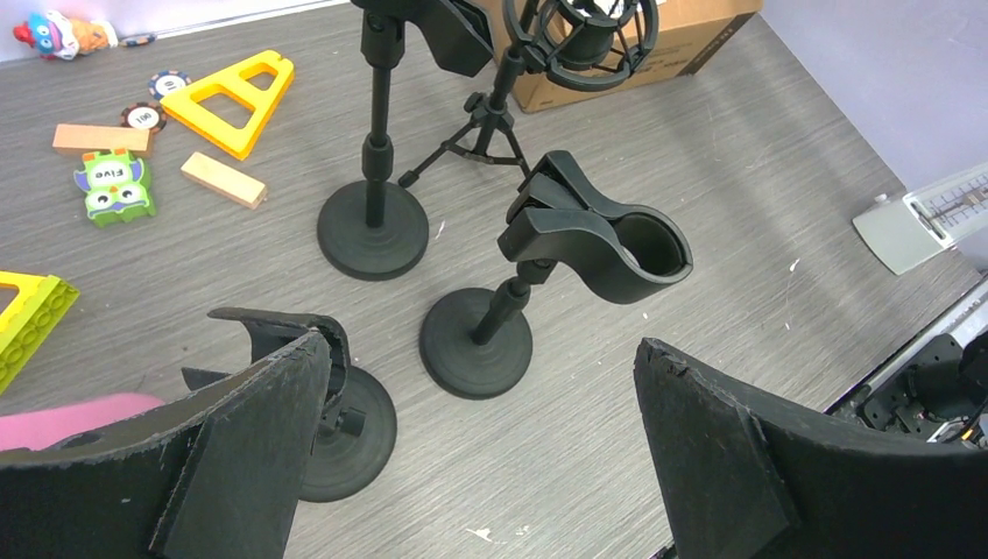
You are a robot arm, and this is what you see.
Operator: Is the small black tripod stand at (372, 230) within a radius of 30in around the gripper fingertips?
Options: Yes | No
Robot: Yes
